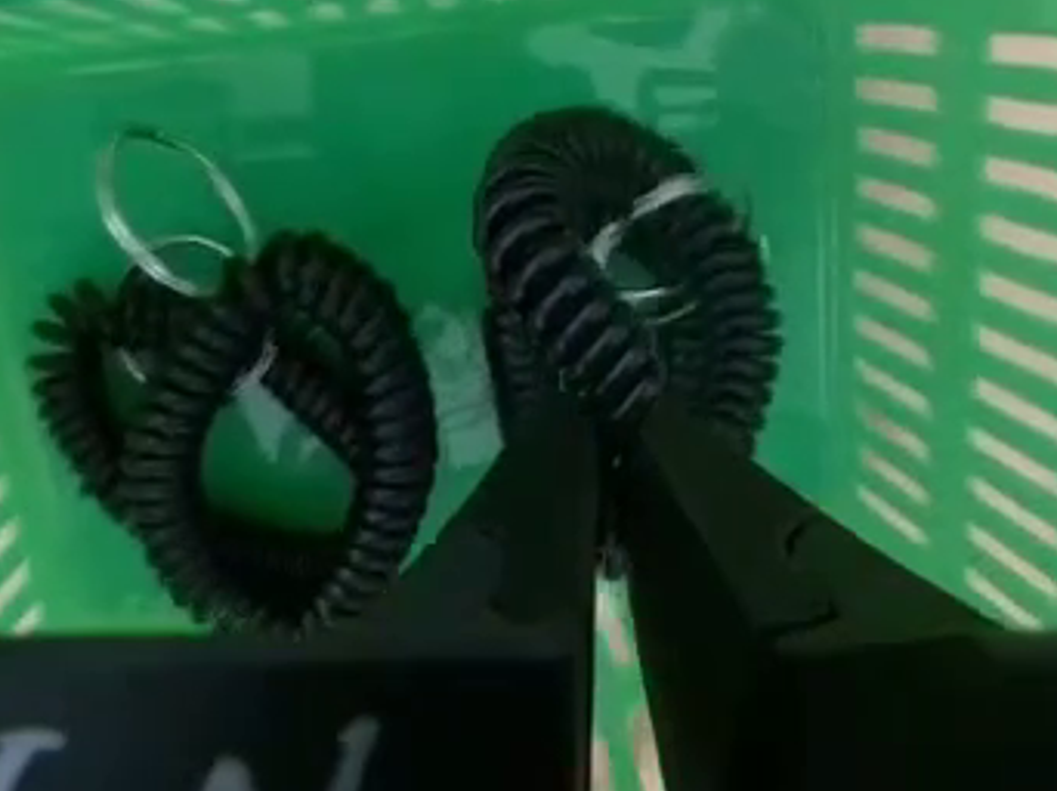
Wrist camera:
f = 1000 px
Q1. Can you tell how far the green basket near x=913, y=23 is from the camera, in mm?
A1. I'd estimate 120 millimetres.

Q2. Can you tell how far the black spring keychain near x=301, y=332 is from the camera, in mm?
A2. I'd estimate 129 millimetres.

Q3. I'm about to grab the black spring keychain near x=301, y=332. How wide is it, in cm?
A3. 5.7 centimetres, roughly.

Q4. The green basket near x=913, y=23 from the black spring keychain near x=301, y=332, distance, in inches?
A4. Around 3.3 inches.

